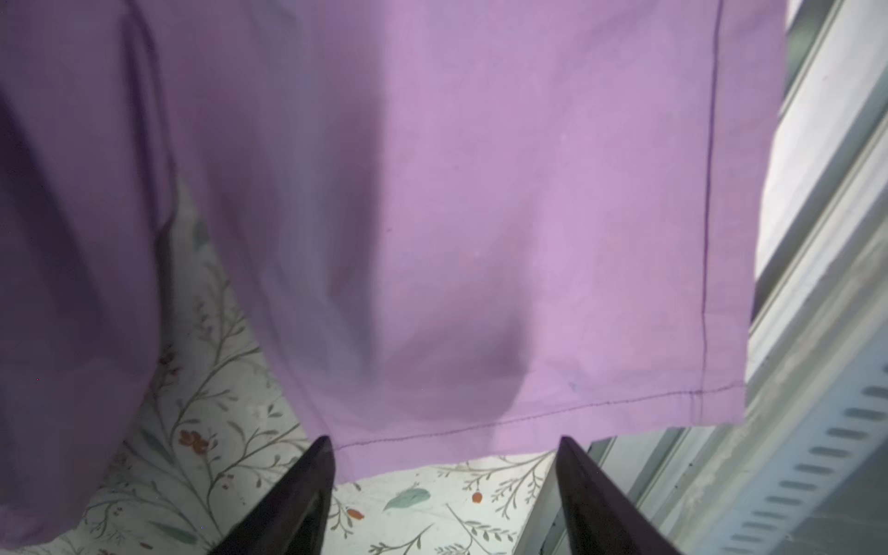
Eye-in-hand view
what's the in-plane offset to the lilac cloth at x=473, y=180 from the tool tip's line 0.9 centimeters right, then 6.9 centimeters up
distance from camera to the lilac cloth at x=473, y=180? 9.7 centimeters
